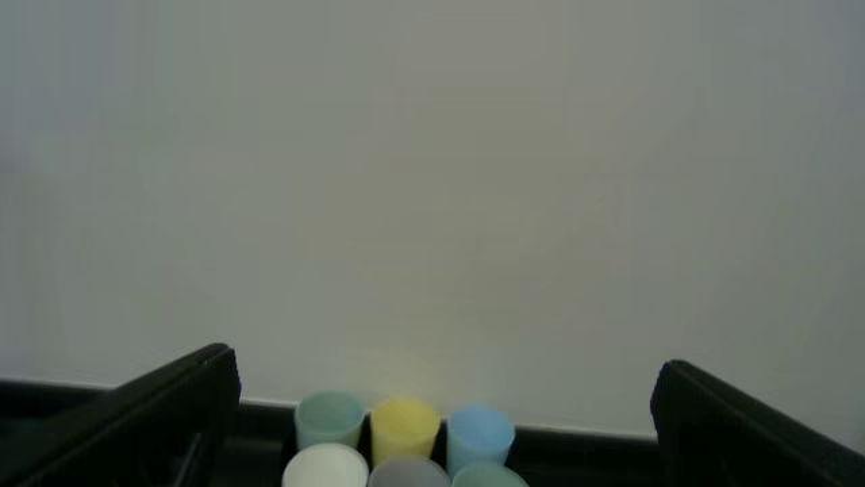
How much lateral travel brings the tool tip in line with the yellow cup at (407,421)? left by 0.037 m
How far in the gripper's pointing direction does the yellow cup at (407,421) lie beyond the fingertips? roughly 0.286 m
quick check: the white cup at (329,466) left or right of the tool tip left
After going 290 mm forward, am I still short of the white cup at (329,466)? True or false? false
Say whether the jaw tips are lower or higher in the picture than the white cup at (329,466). higher
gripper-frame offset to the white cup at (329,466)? left by 0.104 m, down by 0.303 m and forward by 0.202 m
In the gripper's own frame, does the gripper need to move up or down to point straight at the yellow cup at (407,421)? down
